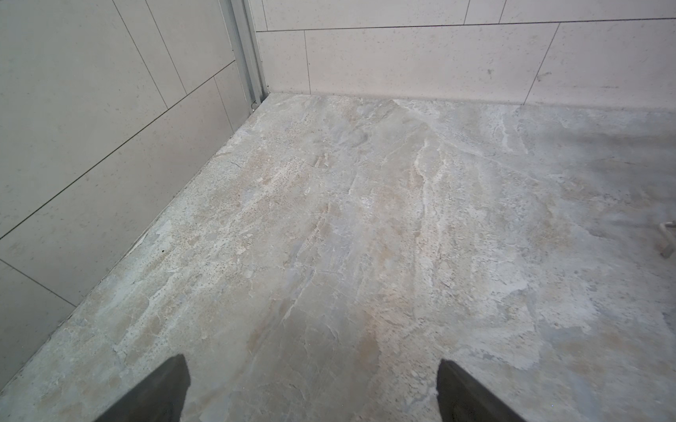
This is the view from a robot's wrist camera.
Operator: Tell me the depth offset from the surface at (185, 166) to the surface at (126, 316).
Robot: about -16.8 cm
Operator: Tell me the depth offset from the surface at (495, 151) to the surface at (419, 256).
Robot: about -8.6 cm
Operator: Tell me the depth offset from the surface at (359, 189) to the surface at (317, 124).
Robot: about 9.0 cm
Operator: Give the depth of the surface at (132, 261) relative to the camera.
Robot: about 21.7 cm
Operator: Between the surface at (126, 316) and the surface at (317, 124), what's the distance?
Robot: about 27.8 cm
